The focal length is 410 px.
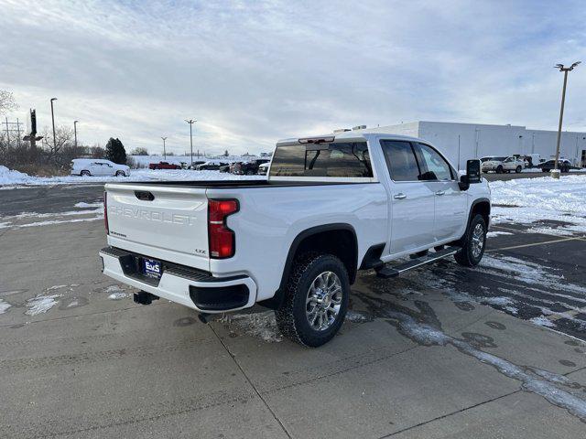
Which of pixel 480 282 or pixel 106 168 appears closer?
pixel 480 282

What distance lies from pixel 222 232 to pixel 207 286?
1.33 feet

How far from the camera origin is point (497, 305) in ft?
16.1

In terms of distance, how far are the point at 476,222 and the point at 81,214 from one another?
11434 mm

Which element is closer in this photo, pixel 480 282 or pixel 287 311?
pixel 287 311

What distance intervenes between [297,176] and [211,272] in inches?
103

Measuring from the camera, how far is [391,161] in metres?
4.75

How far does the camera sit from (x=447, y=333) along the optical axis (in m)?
4.12

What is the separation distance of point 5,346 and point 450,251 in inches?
206

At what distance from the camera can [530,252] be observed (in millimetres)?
7617

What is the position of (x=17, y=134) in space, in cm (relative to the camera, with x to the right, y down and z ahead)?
(-3206, -987, 4756)

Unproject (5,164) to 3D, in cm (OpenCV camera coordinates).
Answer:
(-2648, -509, 3753)

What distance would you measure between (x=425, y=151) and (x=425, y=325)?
7.81 feet

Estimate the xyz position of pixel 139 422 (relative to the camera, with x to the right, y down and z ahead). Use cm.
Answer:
(-102, 135, 271)

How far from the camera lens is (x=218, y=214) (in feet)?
9.70

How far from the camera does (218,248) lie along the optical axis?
2986 mm

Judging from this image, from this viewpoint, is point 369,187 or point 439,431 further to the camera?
point 369,187

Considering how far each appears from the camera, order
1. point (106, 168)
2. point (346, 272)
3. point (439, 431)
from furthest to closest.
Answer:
1. point (106, 168)
2. point (346, 272)
3. point (439, 431)

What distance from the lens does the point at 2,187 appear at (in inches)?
996

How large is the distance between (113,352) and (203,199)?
5.91 feet

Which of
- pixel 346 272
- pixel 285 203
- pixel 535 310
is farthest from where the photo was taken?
pixel 535 310

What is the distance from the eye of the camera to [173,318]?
14.6 ft

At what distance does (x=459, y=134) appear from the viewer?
177 feet
